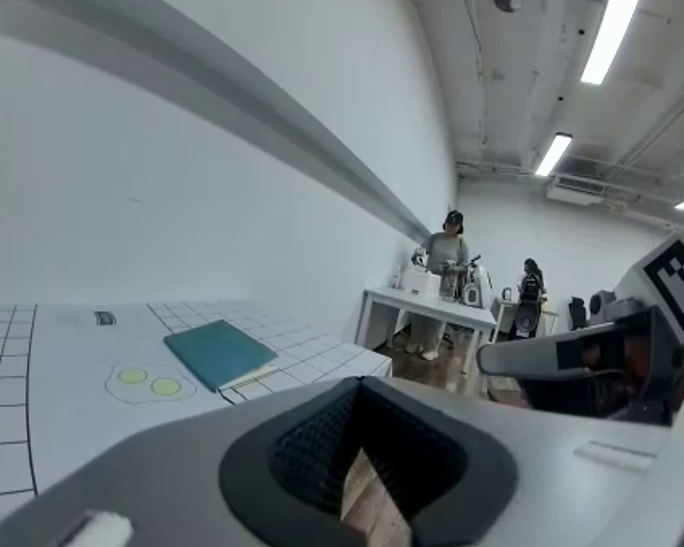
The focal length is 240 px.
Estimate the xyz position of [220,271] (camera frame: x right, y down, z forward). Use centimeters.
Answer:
(-40.4, -0.3, 77.3)

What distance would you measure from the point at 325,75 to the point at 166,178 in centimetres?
60.8

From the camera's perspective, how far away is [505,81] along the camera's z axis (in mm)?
1828

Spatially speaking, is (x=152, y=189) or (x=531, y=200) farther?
(x=531, y=200)

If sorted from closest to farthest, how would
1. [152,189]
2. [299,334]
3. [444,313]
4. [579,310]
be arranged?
[152,189], [299,334], [444,313], [579,310]

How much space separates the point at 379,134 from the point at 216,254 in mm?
965

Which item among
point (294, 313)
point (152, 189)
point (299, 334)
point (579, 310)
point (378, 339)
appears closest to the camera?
point (152, 189)

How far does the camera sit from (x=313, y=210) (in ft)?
3.612

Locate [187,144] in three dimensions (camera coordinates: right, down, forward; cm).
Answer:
(-42.4, -34.3, 55.9)

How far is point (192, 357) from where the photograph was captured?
0.420 metres

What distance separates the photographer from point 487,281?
79.63 inches

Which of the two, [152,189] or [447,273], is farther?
[447,273]

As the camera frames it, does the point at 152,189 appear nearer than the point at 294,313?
Yes

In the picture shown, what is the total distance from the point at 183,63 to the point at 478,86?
2.647 meters

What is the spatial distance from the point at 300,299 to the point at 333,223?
0.426m

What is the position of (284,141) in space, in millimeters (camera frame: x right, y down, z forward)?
(-222, -496, 841)

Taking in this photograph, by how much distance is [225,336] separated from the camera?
0.531 metres

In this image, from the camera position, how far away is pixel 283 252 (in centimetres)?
100.8

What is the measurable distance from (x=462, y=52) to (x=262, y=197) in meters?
2.229

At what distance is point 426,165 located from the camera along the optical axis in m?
2.005

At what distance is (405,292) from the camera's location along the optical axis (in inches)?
84.81

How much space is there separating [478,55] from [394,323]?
9.150 feet

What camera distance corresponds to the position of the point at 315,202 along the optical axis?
1099mm
